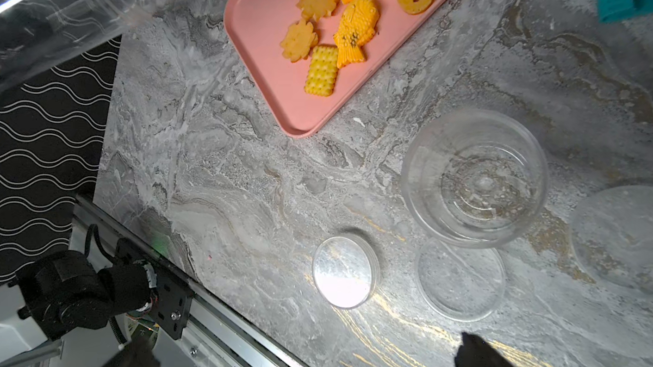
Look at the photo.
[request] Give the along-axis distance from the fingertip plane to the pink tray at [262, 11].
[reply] 37 centimeters
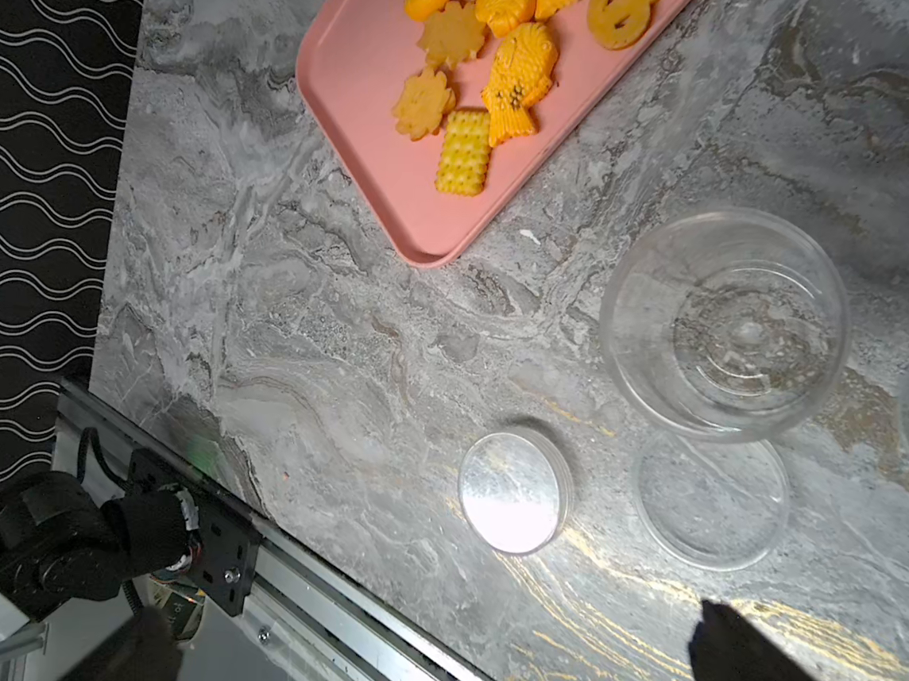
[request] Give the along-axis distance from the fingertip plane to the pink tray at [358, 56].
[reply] 37 centimeters
